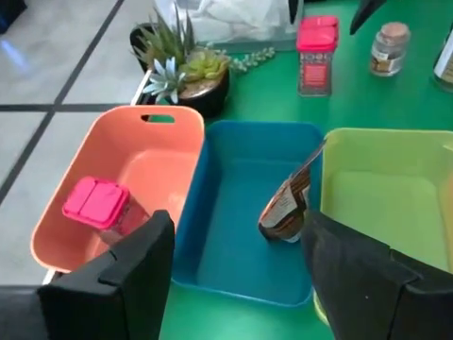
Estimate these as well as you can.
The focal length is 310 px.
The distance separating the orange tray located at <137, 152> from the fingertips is 33.9 cm.
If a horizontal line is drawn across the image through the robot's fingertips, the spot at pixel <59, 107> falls above it.
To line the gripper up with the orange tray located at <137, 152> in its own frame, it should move 11.1 cm left and 6.4 cm down.
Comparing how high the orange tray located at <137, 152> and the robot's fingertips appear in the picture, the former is higher.
